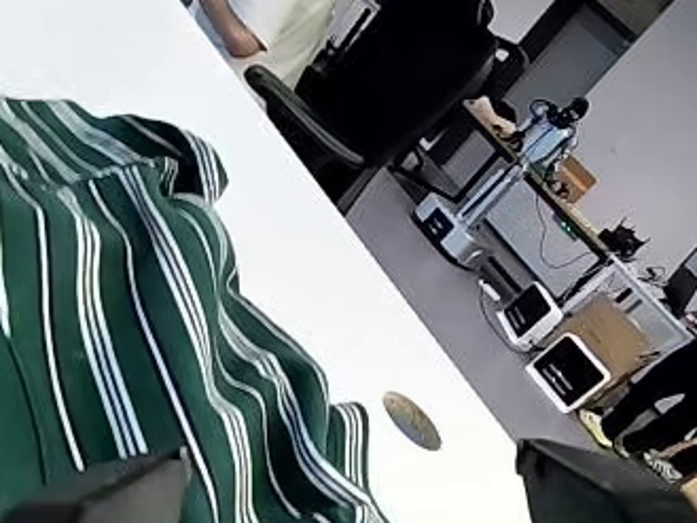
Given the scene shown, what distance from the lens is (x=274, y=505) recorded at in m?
0.259

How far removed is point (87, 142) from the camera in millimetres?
395

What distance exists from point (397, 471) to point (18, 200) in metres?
0.242

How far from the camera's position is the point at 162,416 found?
0.801 ft

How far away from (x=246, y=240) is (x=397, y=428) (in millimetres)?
179

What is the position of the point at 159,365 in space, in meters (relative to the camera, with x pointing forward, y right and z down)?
(0.259, -0.076, 0.042)

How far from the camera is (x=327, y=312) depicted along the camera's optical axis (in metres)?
0.478

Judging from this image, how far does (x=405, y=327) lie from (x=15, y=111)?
310mm

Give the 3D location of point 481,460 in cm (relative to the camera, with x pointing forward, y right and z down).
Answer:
(45.2, 9.8, 14.6)

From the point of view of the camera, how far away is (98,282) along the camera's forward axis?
27.7 cm

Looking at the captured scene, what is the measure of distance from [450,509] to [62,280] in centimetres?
25.5

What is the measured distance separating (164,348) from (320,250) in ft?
0.996

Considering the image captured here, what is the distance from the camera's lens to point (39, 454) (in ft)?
0.679

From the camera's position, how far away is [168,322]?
0.276m

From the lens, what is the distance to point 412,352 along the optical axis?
51.5cm

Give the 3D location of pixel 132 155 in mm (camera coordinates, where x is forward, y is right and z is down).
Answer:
(413, -130, -61)

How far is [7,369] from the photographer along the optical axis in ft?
0.716
